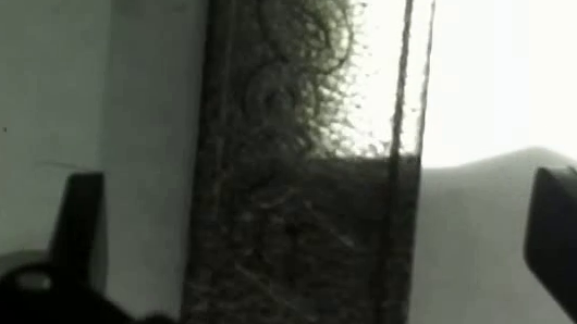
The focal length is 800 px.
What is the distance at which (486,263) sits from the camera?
20.9cm

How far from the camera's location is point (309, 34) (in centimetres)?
18.6

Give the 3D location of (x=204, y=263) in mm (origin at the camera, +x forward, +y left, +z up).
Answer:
(187, 20, -24)

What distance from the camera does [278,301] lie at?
7.32 inches

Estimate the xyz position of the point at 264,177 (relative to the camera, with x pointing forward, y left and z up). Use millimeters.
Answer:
(187, 6, -4)

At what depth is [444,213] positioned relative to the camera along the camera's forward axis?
20.9cm

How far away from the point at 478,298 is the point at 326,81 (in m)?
0.068

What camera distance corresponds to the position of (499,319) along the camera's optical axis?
0.207m

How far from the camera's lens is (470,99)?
0.683ft

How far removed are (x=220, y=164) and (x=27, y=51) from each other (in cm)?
6.6

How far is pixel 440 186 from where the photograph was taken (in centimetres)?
20.9

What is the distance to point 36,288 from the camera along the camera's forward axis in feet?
0.356

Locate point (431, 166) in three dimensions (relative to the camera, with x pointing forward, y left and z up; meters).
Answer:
(0.209, -0.035, -0.001)

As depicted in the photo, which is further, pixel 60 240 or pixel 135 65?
pixel 135 65

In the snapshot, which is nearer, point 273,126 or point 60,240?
point 60,240

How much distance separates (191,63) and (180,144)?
0.022 metres

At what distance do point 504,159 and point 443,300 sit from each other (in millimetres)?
39

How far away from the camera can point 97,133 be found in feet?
0.692

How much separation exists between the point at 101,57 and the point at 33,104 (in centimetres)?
2.3

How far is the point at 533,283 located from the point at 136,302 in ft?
0.328

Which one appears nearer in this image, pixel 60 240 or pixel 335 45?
pixel 60 240
